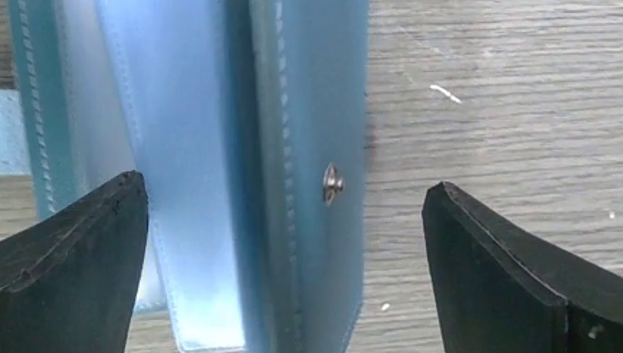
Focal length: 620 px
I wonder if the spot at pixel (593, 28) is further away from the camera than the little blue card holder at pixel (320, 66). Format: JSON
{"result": true}

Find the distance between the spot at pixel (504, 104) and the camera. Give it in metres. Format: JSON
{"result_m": 0.180}

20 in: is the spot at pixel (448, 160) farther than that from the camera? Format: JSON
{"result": false}

